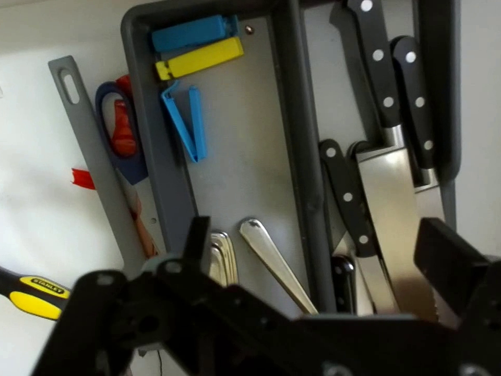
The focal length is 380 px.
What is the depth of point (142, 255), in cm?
32.7
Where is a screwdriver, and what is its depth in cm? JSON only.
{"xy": [20, 290], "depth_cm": 32.4}
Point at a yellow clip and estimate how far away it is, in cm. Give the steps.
Pixel: (201, 57)
Opposite edges: (158, 73), (241, 45)
Size in pixels = sqrt((241 - 158)**2 + (73 - 45)**2) = 88 px
Physical size ~ 6.4 cm
Depth = focal length * physical size / size in pixels = 380 * 6.4 / 88 = 27.6 cm
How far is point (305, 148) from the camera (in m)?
0.287
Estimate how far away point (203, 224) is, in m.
0.147
